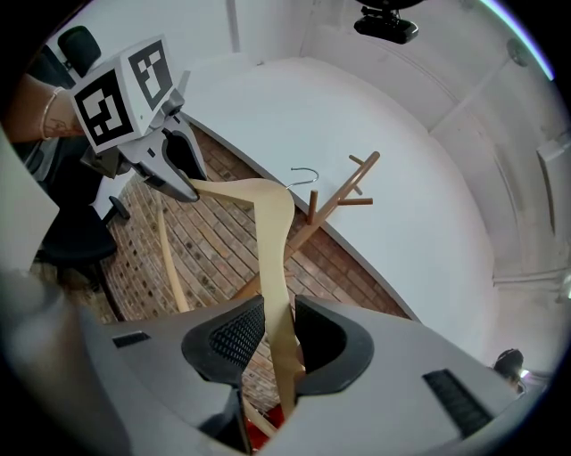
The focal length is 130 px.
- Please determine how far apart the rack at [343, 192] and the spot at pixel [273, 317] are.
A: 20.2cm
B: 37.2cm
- B
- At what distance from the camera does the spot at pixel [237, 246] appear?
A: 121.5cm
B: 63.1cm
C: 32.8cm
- B
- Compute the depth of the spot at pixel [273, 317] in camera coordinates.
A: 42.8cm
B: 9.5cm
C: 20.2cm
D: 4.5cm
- B
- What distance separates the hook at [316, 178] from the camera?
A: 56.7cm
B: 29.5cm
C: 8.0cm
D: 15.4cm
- A
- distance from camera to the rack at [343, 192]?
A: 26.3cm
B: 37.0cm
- B
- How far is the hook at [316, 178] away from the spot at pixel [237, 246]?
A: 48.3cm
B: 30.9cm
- A
